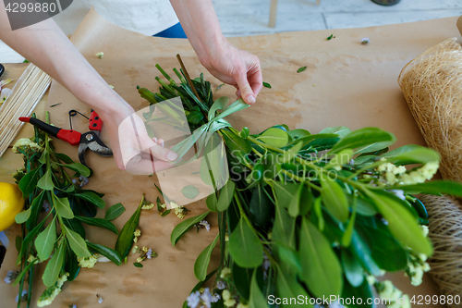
Question: depth from camera for the pruning shears at (76, 136)
Measure in cm. Roughly is fine. Reply in plain English.
Answer: The pruning shears at (76, 136) sit 64 cm from the camera.

Question: Identify whichever of the spot at pixel (215, 42) and the spot at pixel (114, 6) lies farther from the camera. Reply in plain English.
Answer: Comparing the spot at pixel (215, 42) with the spot at pixel (114, 6), the object at greater depth is the spot at pixel (114, 6).

Question: What's the camera depth reading for the red shear handle at (54, 130), in cm? Roughly is fine. Reply in plain English.
Answer: The distance between the lens and the red shear handle at (54, 130) is 63 cm.

Question: Need depth of the spot at pixel (391, 67) from the camera. Measure in cm. Roughly is fine. Reply in plain English.
Answer: The scene depth at the spot at pixel (391, 67) is 70 cm.

Question: From where this photo was taken, how far away is the spot at pixel (414, 31), in cm? Roughly is fine. Reply in plain English.
Answer: In this image, the depth of the spot at pixel (414, 31) is roughly 74 cm.

Question: How far is the spot at pixel (114, 6) located from the red shear handle at (54, 130), in cm? Roughly is fine. Reply in plain English.
Answer: The 3D distance between the spot at pixel (114, 6) and the red shear handle at (54, 130) comes to 35 cm.

Question: Give me the direct distance from the pruning shears at (76, 136) to the spot at pixel (215, 42). Measure in cm. Roughly is fine. Reply in plain English.
Answer: The segment joining the pruning shears at (76, 136) and the spot at pixel (215, 42) has a length of 34 cm.

Question: Next, the distance between the spot at pixel (391, 67) and the spot at pixel (414, 31). Measure in cm. Roughly is fine. Reply in plain English.
Answer: The direct distance between the spot at pixel (391, 67) and the spot at pixel (414, 31) works out to 13 cm.

